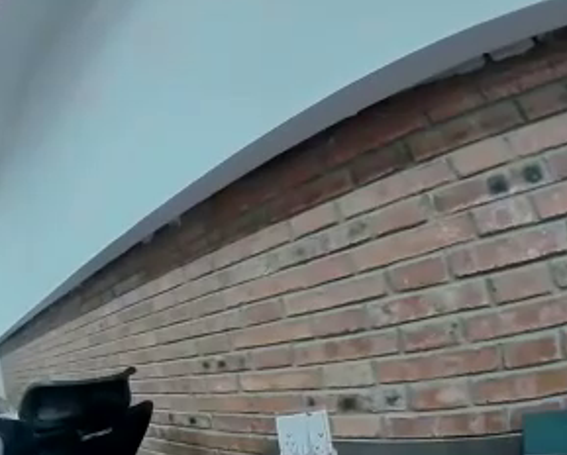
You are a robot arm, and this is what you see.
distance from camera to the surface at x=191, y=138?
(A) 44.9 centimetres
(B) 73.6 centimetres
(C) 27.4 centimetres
(B) 73.6 centimetres
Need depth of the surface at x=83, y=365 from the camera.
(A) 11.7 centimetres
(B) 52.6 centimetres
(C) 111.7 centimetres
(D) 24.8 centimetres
(C) 111.7 centimetres
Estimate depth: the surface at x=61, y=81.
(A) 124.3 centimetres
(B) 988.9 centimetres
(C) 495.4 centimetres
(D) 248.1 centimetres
(A) 124.3 centimetres
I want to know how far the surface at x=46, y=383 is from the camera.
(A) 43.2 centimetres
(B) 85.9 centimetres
(A) 43.2 centimetres
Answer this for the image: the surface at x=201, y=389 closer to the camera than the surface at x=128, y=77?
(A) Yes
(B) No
(A) Yes
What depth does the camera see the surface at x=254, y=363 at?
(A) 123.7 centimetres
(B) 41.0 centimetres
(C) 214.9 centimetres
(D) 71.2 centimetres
(D) 71.2 centimetres
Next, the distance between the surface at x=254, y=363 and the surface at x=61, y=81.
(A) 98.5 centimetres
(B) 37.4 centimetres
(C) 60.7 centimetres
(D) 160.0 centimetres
(D) 160.0 centimetres
